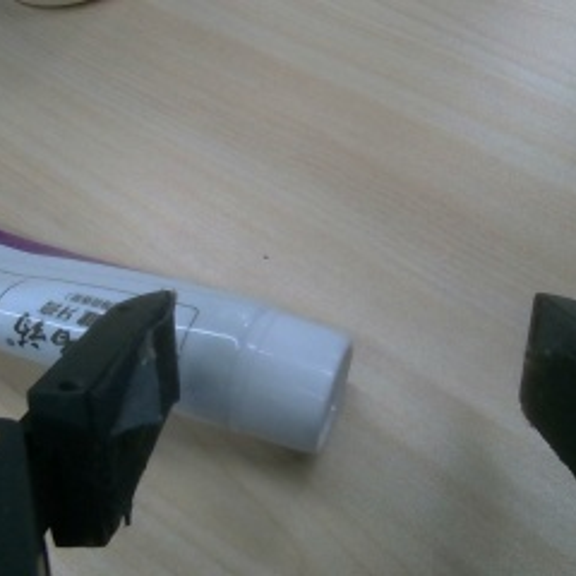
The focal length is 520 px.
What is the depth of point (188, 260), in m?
0.15
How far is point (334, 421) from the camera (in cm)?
12.9
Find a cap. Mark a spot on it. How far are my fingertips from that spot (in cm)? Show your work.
Where the fingertips would meet: at (342, 318), depth: about 11.2 cm
Cap: at (296, 354), depth: about 10.9 cm
Ahead = object depth - fingertip depth = 10.9 - 11.2 = -0.3 cm
Right of the fingertips: about -1.0 cm
Down from the fingertips: about 0.7 cm
Distance = sqrt(ahead^2 + right^2 + down^2) = sqrt((-0.3)^2 + (-1.0)^2 + 0.7^2) = 1.3 cm
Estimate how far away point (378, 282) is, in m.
0.15
